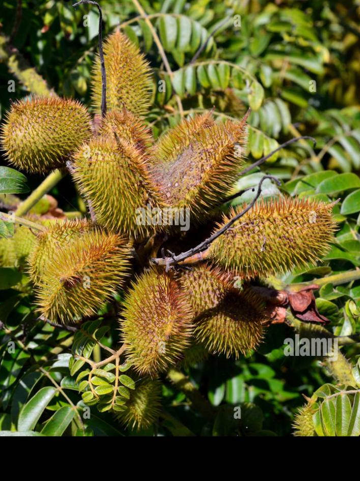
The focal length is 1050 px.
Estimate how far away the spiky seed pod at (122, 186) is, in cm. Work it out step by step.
Edges: (95, 135), (146, 238)
Real span ≈ 6.2 cm
Span in the image = √((146 - 95)² + (238 - 135)²) = 115 px
Distance from the camera = focal length · real span / span in the image = 1050 · 6.2 / 115 = 56.6 cm
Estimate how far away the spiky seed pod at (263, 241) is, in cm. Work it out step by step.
Edges: (207, 248), (336, 227)
Real span ≈ 7.0 cm
Span in the image = √((336 - 207)² + (248 - 227)²) = 131 px
Distance from the camera = focal length · real span / span in the image = 1050 · 7.0 / 131 = 56.1 cm
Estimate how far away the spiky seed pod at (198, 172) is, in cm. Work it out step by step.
Edges: (198, 114), (198, 217)
Real span ≈ 5.6 cm
Span in the image = 217 - 114 = 103 px
Distance from the camera = focal length · real span / span in the image = 1050 · 5.6 / 103 = 57.1 cm
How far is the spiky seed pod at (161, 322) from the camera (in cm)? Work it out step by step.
Edges: (156, 269), (156, 375)
Real span ≈ 5.8 cm
Span in the image = 375 - 269 = 106 px
Distance from the camera = focal length · real span / span in the image = 1050 · 5.8 / 106 = 57.5 cm
